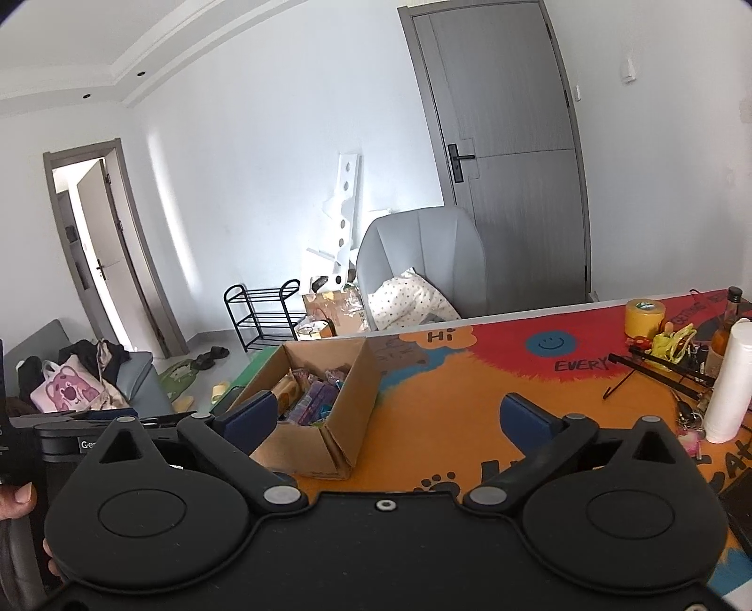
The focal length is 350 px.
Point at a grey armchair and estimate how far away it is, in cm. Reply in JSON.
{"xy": [440, 242], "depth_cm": 123.1}
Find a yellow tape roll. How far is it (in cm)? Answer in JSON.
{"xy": [643, 319], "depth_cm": 47.9}
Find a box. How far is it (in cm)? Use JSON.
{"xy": [325, 450], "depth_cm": 37.0}
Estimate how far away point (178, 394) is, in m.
2.132
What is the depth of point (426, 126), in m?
1.831
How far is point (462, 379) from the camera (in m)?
0.546
